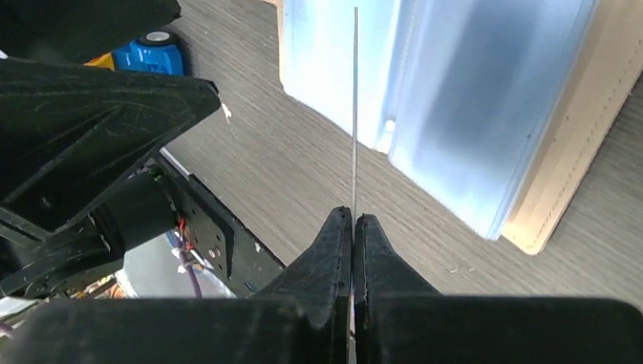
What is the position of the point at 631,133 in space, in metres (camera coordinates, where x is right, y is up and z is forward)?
(0.095, 0.015, 0.129)

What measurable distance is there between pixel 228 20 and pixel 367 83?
122 millimetres

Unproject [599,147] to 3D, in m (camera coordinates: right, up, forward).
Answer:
(0.087, 0.011, 0.134)

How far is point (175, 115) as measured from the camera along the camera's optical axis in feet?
0.592

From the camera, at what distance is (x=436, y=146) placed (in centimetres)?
17.5

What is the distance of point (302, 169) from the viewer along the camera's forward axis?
0.915 feet

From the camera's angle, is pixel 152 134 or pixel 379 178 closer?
pixel 152 134

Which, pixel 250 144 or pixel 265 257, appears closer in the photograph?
pixel 250 144

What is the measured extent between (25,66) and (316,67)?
4.35 inches

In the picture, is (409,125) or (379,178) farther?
(379,178)

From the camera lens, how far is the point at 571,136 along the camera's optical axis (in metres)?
0.138

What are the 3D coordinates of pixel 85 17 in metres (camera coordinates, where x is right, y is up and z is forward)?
(-0.108, 0.076, 0.216)

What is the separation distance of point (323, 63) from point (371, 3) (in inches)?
1.60

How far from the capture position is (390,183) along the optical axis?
223 millimetres

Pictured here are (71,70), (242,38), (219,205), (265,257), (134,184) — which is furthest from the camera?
(134,184)

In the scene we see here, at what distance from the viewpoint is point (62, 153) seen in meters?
0.165

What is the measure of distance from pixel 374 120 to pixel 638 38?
0.107 metres

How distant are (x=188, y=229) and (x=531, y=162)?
0.375 meters

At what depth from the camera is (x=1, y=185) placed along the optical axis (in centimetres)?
16.1

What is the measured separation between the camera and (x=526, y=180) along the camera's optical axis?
0.503 ft

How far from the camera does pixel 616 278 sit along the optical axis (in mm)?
152

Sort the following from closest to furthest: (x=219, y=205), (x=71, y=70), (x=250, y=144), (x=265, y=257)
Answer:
(x=71, y=70) → (x=250, y=144) → (x=265, y=257) → (x=219, y=205)

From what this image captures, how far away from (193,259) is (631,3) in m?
0.464
